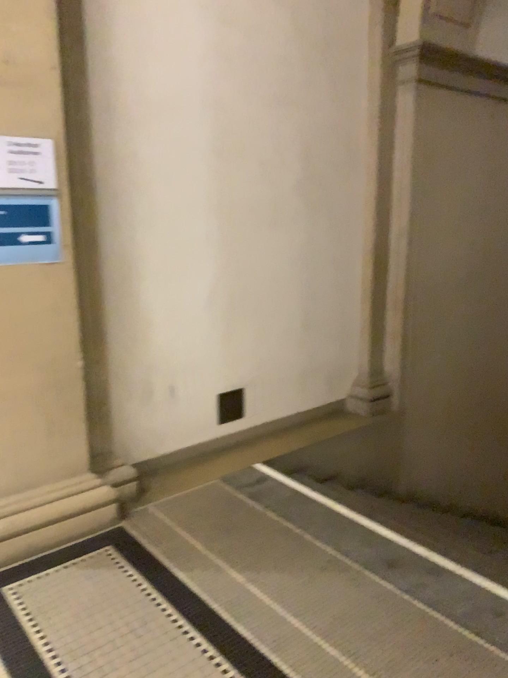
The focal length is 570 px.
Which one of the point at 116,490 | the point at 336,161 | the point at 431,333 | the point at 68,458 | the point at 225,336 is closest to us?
the point at 68,458

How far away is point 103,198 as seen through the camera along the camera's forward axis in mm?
2910

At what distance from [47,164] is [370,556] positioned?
222cm

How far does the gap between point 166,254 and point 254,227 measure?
65 centimetres

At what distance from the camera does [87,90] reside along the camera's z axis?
2758 millimetres

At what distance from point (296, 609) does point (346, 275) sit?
8.37ft

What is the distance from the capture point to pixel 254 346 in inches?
147

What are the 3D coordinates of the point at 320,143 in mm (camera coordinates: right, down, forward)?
(436, -1298, 3799)

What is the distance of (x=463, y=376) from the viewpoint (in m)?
4.78

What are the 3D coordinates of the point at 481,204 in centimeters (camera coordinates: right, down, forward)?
(178, -104, 446)

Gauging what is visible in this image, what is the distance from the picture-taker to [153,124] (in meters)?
3.02

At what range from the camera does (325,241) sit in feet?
13.1

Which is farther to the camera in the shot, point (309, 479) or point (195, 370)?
point (309, 479)

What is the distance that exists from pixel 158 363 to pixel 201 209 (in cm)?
93

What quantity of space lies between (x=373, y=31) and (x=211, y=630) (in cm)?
369

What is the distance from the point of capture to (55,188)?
2502 millimetres

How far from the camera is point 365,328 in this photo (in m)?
4.34

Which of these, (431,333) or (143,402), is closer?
(143,402)

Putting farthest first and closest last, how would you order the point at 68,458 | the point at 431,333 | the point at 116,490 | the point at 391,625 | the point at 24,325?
the point at 431,333 > the point at 116,490 > the point at 68,458 > the point at 24,325 > the point at 391,625

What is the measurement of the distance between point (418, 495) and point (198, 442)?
7.22 feet

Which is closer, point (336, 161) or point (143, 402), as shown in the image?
point (143, 402)

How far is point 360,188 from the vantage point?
4098 millimetres

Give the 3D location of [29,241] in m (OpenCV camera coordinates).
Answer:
(-0.97, -0.41, 2.43)
